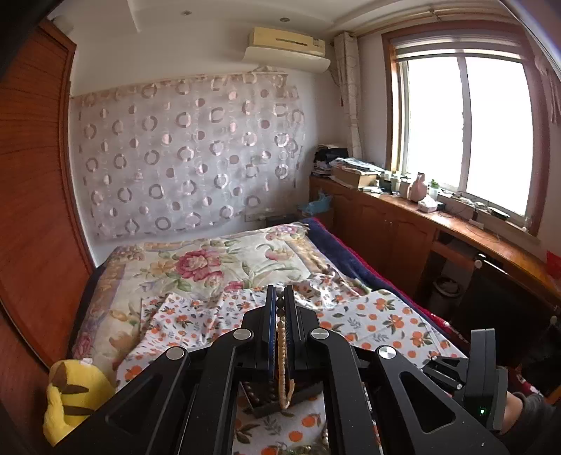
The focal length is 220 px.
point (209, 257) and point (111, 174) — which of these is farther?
point (111, 174)

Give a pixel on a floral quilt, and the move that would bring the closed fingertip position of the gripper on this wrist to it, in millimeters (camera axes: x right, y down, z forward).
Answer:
[210, 265], offset (-377, 114, 986)

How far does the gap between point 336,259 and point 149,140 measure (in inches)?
71.90

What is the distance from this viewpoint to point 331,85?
195.1 cm

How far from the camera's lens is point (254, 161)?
2.019m

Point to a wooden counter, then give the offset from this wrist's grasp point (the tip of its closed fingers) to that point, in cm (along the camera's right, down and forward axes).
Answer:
[455, 230], offset (104.6, -8.0, 83.7)

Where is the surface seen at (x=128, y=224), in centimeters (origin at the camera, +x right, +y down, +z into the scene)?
(-147.7, -13.5, 172.3)

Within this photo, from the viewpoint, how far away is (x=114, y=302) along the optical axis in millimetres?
712

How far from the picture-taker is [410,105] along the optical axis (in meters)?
1.461

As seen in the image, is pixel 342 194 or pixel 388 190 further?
pixel 342 194

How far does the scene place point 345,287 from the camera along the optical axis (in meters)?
0.944

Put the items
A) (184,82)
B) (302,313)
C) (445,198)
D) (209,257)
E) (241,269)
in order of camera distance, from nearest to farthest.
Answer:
(302,313) < (241,269) < (209,257) < (445,198) < (184,82)

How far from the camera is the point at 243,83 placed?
64.47 inches

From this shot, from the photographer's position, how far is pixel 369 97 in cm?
171.7

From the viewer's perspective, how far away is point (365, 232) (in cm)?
172.4

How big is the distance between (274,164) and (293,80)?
96.2cm

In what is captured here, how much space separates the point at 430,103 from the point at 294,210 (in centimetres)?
183.2

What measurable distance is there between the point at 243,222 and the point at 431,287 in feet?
6.225

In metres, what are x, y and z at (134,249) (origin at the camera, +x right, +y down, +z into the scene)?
(-0.946, 0.069, 1.166)

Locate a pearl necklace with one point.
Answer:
(281, 354)
